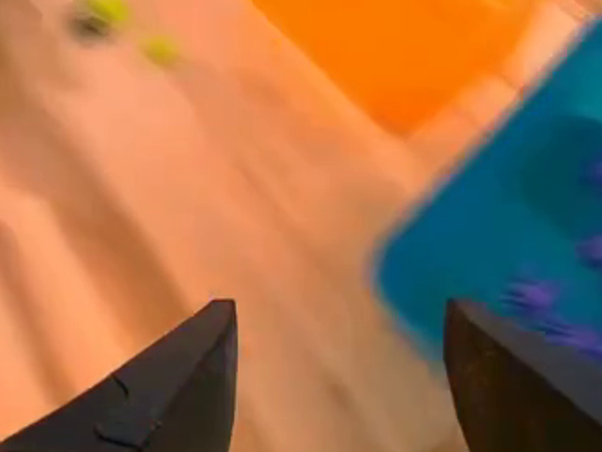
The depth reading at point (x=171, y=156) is 14 inches.
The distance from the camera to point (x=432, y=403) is 11 inches.
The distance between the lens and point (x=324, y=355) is 12 inches.
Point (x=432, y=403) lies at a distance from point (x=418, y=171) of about 5 inches.
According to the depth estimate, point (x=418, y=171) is 13 inches from the camera.
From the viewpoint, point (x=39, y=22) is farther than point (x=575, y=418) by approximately 14 inches.
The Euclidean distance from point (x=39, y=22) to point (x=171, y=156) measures 6 inches.
